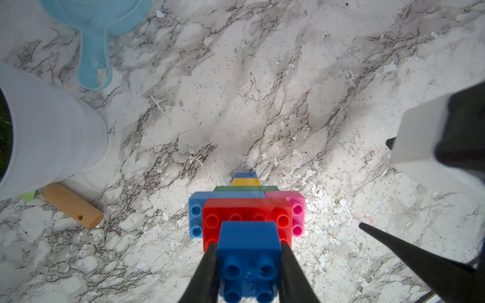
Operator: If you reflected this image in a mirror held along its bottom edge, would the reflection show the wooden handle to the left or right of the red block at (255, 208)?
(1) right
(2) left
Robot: (2)
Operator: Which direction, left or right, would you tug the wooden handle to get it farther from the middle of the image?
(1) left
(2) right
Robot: (1)
